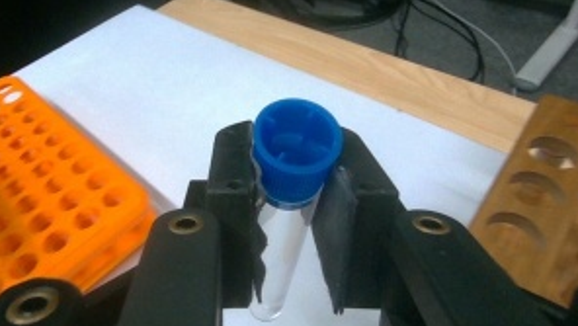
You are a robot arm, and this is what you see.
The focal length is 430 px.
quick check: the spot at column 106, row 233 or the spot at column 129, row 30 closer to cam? The spot at column 106, row 233.
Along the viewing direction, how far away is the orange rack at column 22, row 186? Approximately 292 mm.
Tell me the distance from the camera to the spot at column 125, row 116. Approximately 406 mm.
